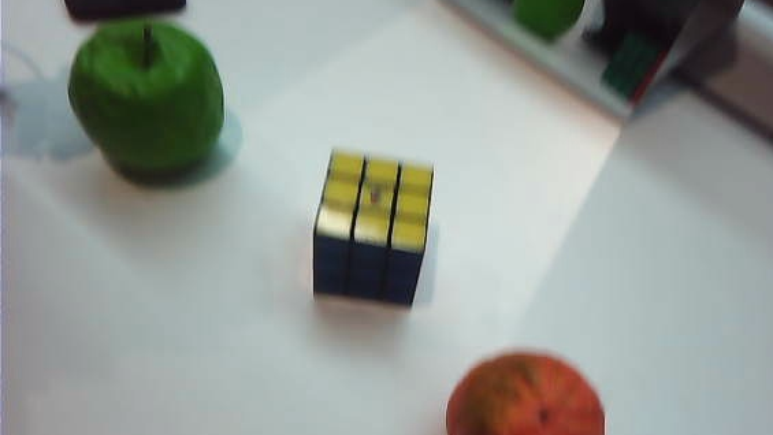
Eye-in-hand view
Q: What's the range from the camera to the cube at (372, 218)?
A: Close to 13 inches.
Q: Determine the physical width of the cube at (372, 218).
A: About 2 inches.
